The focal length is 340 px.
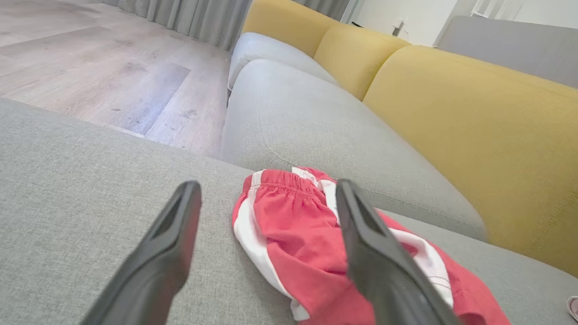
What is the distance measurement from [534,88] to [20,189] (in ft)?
3.472

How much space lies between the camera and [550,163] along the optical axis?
74.7 centimetres

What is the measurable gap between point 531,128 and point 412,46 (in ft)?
2.854

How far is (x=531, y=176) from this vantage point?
0.774 metres

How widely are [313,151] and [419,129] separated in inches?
26.66

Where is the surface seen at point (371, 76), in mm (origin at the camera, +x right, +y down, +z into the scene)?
(410, -432, 1745)

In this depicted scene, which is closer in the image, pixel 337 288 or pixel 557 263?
pixel 337 288

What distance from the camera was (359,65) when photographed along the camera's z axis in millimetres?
1843

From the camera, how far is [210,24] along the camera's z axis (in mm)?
3405

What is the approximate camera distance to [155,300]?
67 millimetres

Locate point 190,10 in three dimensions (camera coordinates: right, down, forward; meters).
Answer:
(-0.974, -1.502, 3.322)

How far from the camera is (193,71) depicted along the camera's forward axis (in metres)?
2.253

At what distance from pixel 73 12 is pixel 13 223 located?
9.229ft

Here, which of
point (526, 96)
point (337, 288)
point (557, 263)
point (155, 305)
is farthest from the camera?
point (526, 96)

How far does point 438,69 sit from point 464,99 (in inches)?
9.11

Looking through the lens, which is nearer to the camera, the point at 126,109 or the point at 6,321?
the point at 6,321

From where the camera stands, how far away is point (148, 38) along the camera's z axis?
2.588 m

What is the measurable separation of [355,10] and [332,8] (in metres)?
0.369

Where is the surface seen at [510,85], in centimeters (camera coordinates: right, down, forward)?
(59.4, -20.6, 94.8)

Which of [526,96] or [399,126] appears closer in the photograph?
[526,96]

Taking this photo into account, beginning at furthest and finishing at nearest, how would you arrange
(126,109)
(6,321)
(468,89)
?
(126,109)
(468,89)
(6,321)

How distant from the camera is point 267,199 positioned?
0.286 meters

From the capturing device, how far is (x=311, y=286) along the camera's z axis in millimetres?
215
